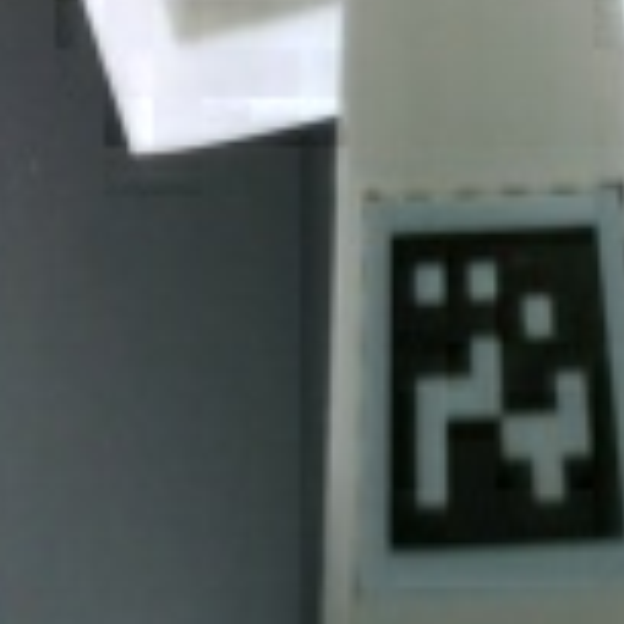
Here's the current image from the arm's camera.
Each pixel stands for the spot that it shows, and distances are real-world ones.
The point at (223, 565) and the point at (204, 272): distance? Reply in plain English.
The actual distance between the point at (223, 565) and the point at (204, 272) is close to 0.10 metres.
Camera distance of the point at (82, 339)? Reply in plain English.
Looking through the camera, the point at (82, 339) is about 0.36 metres away.
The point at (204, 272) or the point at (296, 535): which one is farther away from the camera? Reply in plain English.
Of the point at (204, 272) and the point at (296, 535), the one with the larger depth is the point at (296, 535).
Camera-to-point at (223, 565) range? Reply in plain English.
The camera sees the point at (223, 565) at a depth of 0.41 metres.
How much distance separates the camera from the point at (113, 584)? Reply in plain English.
The z-distance from the camera to the point at (113, 584) is 0.42 metres.
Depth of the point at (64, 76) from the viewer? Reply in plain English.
The distance from the camera to the point at (64, 76) is 0.31 metres.
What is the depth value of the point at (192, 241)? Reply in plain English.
The z-distance from the camera to the point at (192, 241) is 0.33 metres.
